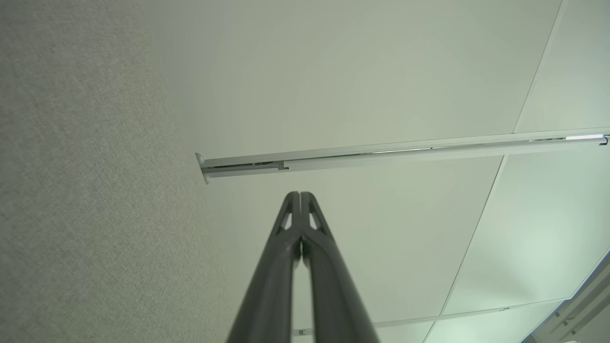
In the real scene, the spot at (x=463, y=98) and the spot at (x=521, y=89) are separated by 0.190 meters, point to point.
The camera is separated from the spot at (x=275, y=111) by 0.683 meters.
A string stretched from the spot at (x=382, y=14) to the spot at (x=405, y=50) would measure 0.112 meters.
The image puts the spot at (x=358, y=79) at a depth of 0.657 meters.
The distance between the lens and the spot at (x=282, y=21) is 0.569 meters.
